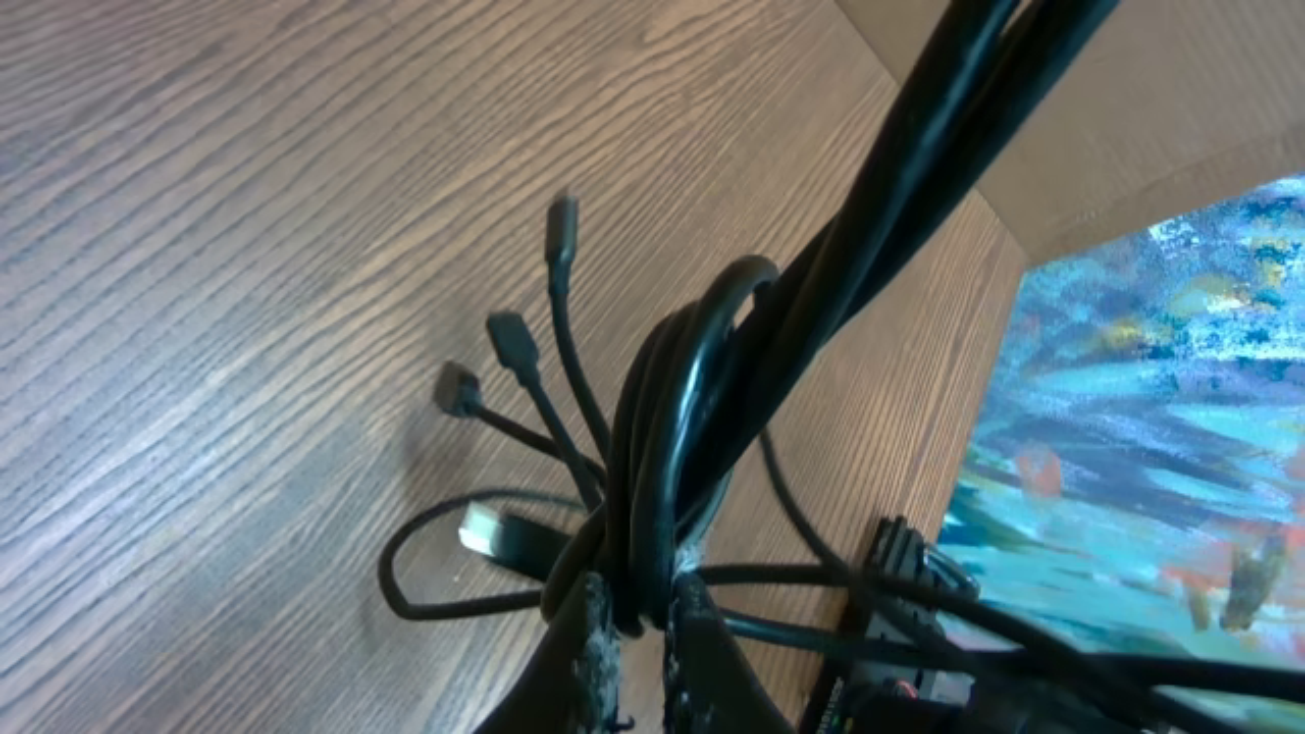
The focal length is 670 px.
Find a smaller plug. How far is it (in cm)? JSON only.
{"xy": [459, 400], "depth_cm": 34.1}
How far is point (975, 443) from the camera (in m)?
0.97
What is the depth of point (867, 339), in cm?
53.3
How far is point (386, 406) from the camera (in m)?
0.32
